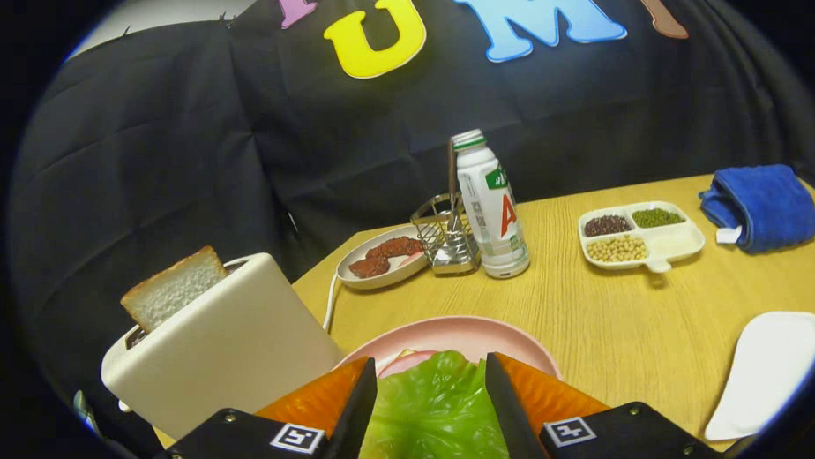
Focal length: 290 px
(1) teleop here, will the white bottle fit between the pads at 5 inches open?
Solution: Yes.
(2) I'd like to know the distance between the pink plate seen at (475, 335) and the white tray seen at (675, 240). Tell me briefly.
Solution: Around 10.3 inches.
